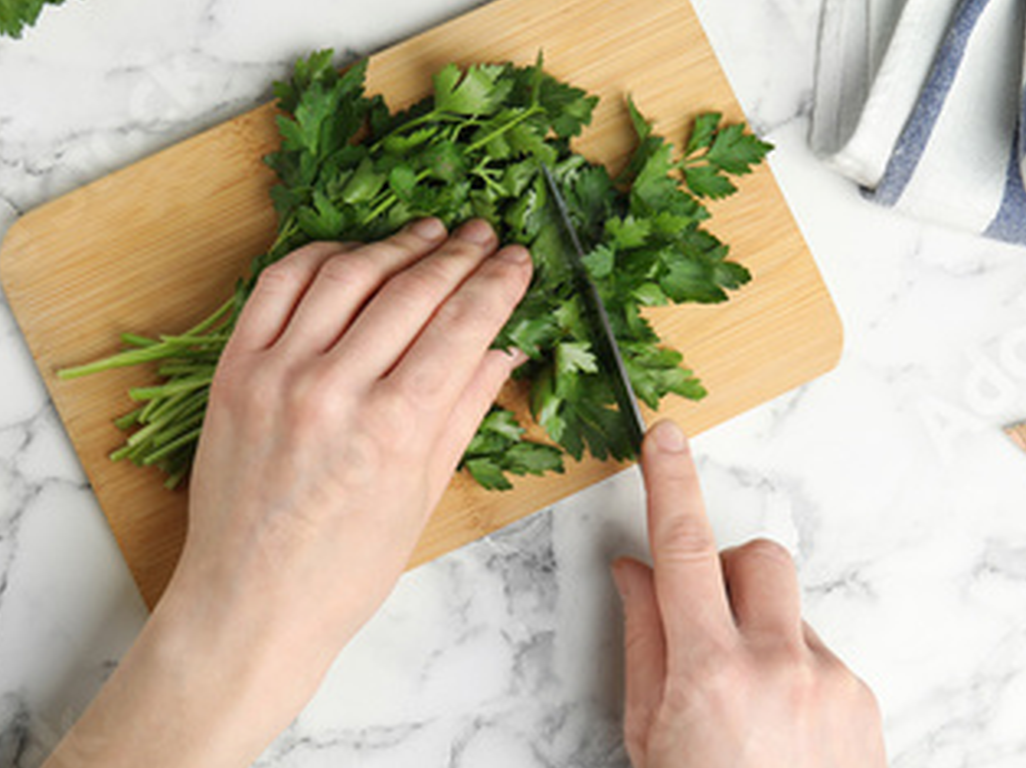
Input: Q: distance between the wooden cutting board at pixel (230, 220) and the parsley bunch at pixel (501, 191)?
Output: 10.0cm
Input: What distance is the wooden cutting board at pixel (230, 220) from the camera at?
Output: 54.0cm
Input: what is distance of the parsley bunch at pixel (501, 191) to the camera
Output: 51.3cm
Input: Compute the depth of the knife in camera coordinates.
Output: 51.7cm
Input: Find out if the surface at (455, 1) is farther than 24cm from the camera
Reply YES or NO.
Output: YES
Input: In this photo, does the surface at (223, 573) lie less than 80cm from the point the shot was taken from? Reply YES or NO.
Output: YES
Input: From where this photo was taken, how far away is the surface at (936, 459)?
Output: 57.2cm
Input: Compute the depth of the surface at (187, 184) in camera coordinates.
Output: 53.9cm
